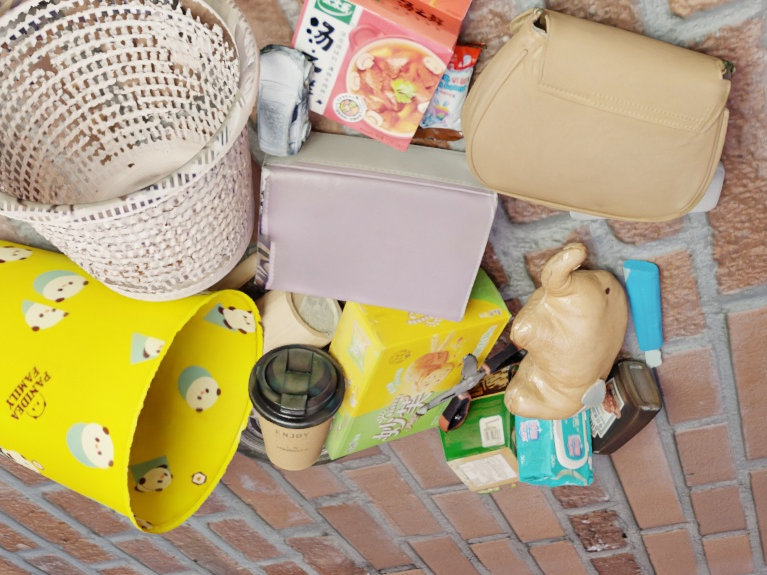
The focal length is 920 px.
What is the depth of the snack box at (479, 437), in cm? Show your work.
Edges: (486, 375), (492, 492)
Physical size ≈ 13.9 cm
Size in the image = √((492 − 486)² + (492 − 375)²) = 117 px
Distance from the camera = focal length × physical size / size in the image = 920 × 13.9 / 117 = 109.3 cm
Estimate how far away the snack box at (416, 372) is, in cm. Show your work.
Edges: (332, 355), (509, 311)
Physical size ≈ 19.1 cm
Size in the image = √((509 − 332)² + (355 − 311)²) = 182 px
Distance from the camera = focal length × physical size / size in the image = 920 × 19.1 / 182 = 96.5 cm
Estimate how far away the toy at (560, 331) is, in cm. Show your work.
Edges: (606, 270), (523, 417)
Physical size ≈ 17.1 cm
Size in the image = √((606 − 523)² + (417 − 270)²) = 169 px
Distance from the camera = focal length × physical size / size in the image = 920 × 17.1 / 169 = 93.1 cm
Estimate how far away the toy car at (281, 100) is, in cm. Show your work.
Edges: (287, 46), (281, 157)
Physical size ≈ 8.4 cm
Size in the image = √((287 − 281)² + (157 − 46)²) = 111 px
Distance from the camera = focal length × physical size / size in the image = 920 × 8.4 / 111 = 69.6 cm
